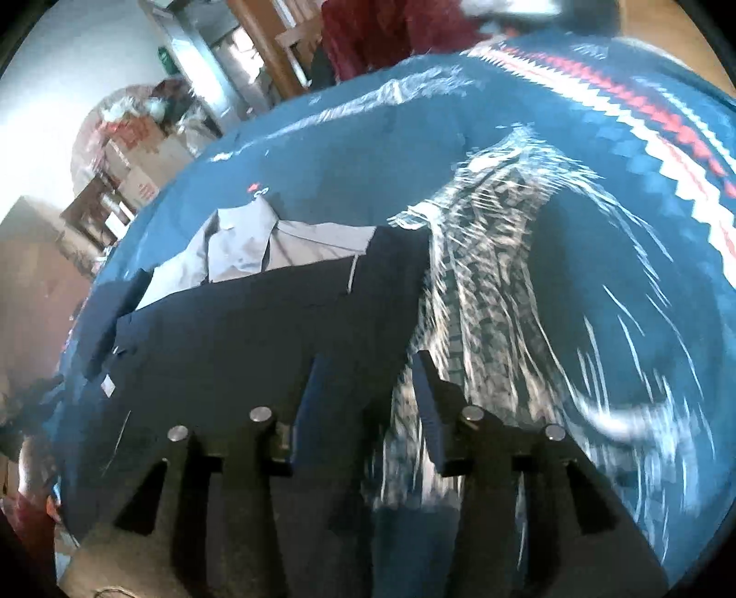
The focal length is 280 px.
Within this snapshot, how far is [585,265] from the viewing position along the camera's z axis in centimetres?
12.1

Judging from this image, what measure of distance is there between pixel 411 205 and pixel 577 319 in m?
0.170

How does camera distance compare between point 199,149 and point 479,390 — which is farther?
point 199,149

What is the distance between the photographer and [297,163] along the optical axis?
41.1cm

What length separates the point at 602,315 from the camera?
0.104 meters

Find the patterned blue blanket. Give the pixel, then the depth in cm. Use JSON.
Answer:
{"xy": [349, 152], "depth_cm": 36.7}

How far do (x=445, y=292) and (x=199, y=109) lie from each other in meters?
2.354

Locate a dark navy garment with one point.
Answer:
[239,331]

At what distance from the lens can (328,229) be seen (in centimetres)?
26.5

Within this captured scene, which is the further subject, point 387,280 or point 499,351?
point 387,280

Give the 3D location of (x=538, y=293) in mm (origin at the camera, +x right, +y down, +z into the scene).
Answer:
(94, -3, 134)

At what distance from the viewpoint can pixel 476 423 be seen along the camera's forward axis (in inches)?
2.85

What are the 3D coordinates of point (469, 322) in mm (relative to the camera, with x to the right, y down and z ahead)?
(59, 13, 152)

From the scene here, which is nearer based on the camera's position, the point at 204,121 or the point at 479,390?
the point at 479,390

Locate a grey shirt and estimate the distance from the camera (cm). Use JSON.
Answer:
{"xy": [275, 248], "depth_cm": 27.3}

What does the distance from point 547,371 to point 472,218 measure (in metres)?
0.121

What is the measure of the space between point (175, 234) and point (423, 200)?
499 mm

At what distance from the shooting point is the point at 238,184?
471mm

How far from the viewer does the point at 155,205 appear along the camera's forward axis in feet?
2.225

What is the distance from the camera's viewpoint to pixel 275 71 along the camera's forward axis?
4.471 ft
